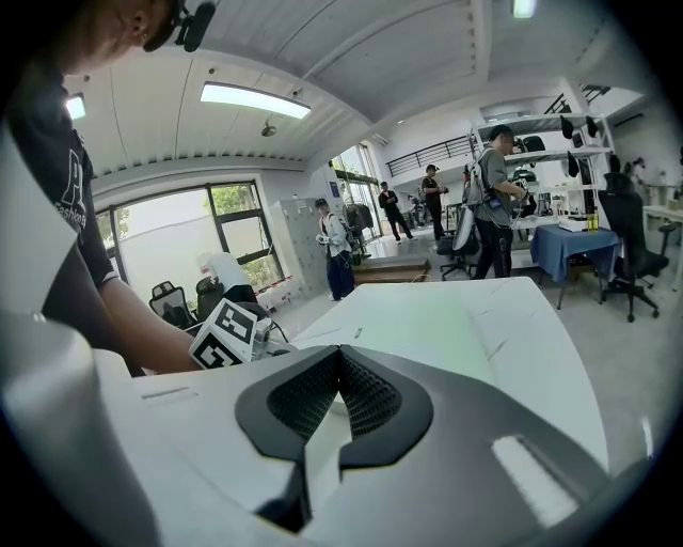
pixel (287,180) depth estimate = 10.6 feet
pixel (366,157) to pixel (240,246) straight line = 17.6 feet
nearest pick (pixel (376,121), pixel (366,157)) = pixel (376,121)
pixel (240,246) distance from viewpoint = 9.0 feet
